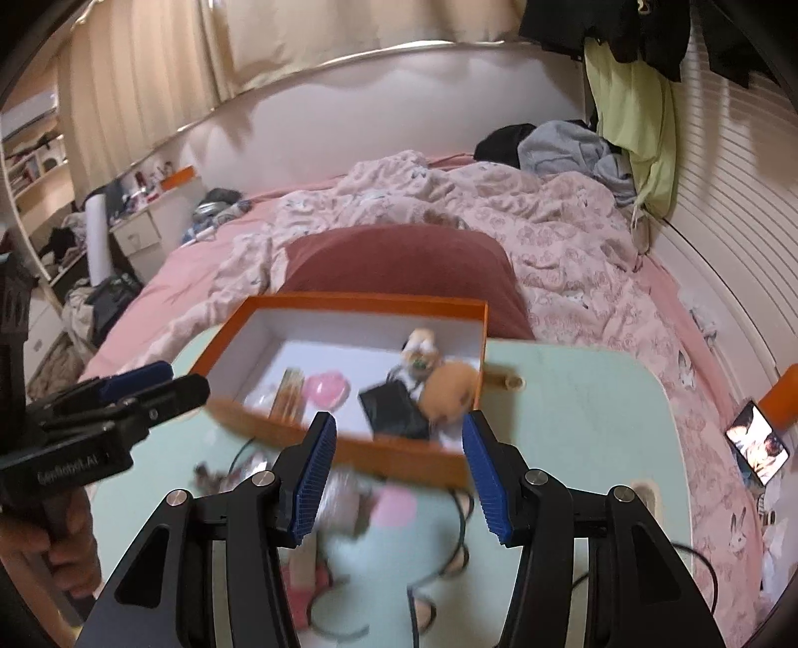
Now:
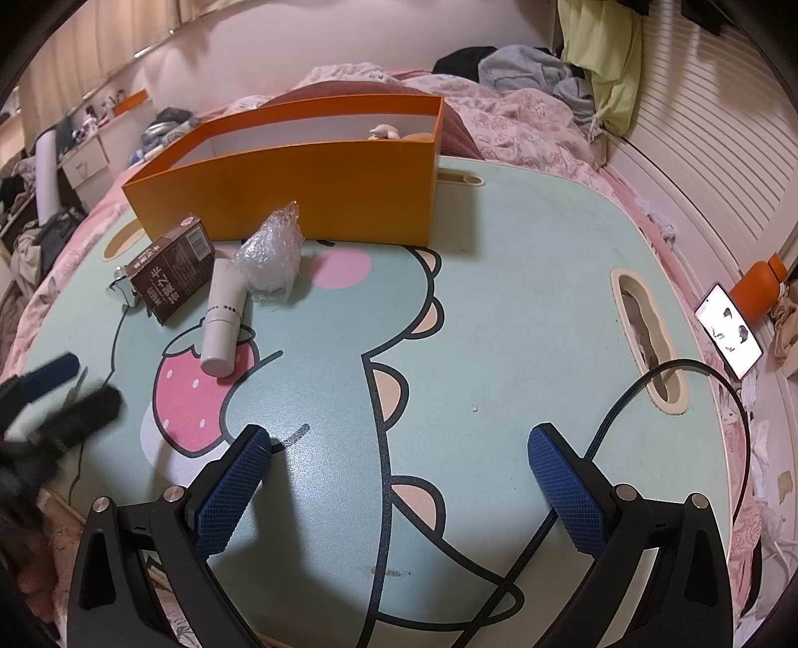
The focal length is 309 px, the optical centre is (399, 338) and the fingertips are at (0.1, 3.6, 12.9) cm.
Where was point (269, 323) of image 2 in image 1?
[338, 552]
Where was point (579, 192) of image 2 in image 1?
[616, 367]
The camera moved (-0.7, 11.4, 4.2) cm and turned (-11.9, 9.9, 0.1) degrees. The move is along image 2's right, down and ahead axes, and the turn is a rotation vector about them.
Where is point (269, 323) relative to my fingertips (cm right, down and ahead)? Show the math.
Same point in image 1: (338, 552)
Lens distortion: too large to triangulate
Depth ≈ 14.3 cm
Right of the camera ≈ -6.5 cm
Down from the camera ≈ -0.8 cm
Offset = (right, down, depth) - fingertips = (-6.5, -0.8, 14.3) - (0.1, 3.6, 12.9) = (-6.6, -4.4, 1.4) cm
Would closing now pinch that exact spot? no
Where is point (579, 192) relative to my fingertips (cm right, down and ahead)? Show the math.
Same point in image 1: (616, 367)
Lens distortion: too large to triangulate
Depth ≈ 23.0 cm
Right of the camera ≈ 16.9 cm
Down from the camera ≈ -13.8 cm
Offset = (right, down, depth) - fingertips = (16.9, -13.8, 23.0) - (0.1, 3.6, 12.9) = (16.8, -17.4, 10.1) cm
Would closing now pinch that exact spot? no
